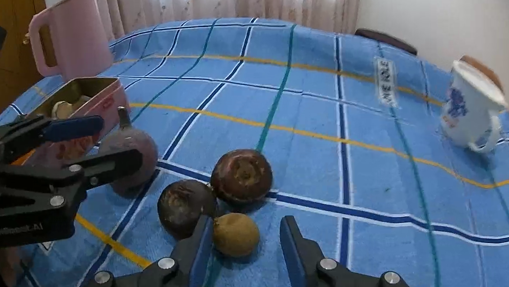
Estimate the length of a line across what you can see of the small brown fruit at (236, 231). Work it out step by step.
Real span ≈ 2.7 cm
Endpoints: (235, 258), (237, 212)
Span in pixels = √((237 − 235)² + (258 − 212)²) = 46 px
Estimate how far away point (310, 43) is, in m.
0.301
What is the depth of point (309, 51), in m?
0.303
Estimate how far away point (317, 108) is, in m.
0.234
